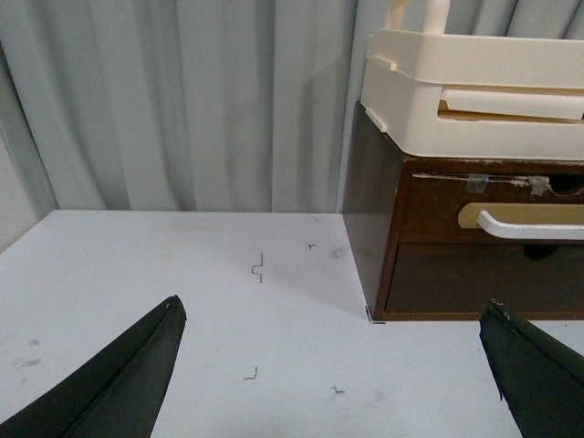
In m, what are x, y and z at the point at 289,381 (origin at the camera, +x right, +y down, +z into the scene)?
(-0.002, 0.164, 0.377)

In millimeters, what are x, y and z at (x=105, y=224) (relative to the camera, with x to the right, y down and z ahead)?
(-332, 0, 646)

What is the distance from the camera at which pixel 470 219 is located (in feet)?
1.230

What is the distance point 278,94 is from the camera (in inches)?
22.48

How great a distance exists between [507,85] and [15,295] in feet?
2.038

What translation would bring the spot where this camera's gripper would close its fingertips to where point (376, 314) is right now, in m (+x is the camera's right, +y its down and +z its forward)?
(0.094, 0.088, 0.340)

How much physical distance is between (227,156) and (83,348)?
14.18 inches

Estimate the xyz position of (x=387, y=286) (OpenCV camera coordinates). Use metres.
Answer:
(0.110, 0.072, 0.418)

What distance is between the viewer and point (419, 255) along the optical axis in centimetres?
39.8

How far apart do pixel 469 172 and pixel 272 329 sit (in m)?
0.278

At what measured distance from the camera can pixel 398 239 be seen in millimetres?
386

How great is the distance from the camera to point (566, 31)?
0.547 m

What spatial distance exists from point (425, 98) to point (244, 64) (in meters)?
0.325

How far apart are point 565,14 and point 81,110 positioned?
2.465ft

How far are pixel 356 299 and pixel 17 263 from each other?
503mm

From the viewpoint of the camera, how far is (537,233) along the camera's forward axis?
0.350 meters

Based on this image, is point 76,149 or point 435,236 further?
point 76,149

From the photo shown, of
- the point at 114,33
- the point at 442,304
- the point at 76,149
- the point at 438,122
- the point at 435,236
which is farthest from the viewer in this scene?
the point at 76,149

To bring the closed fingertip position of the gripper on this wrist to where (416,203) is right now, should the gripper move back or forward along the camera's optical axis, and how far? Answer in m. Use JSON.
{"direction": "forward", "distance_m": 0.265}

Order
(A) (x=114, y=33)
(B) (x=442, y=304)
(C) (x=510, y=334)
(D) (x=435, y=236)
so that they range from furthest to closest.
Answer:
(A) (x=114, y=33) → (B) (x=442, y=304) → (D) (x=435, y=236) → (C) (x=510, y=334)

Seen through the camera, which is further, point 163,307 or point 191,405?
point 191,405

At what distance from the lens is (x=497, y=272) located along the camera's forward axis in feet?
1.359

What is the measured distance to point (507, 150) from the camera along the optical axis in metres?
0.347

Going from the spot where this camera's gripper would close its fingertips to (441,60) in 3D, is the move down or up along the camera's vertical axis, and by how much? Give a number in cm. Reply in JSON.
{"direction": "up", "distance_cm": 16.1}

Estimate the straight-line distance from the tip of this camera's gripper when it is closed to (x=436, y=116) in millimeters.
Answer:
286

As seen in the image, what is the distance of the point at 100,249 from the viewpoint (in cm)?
57.9
